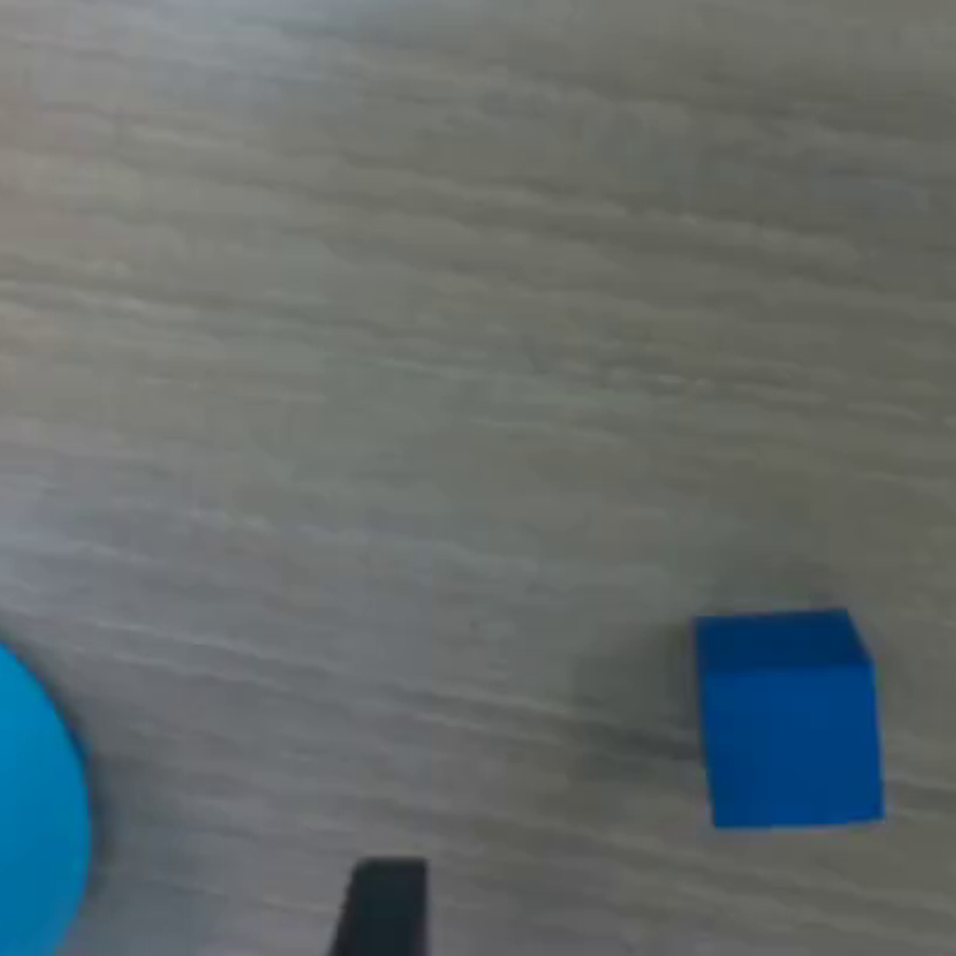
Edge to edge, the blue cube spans 2.6 centimetres.
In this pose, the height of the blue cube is 2.8 centimetres.
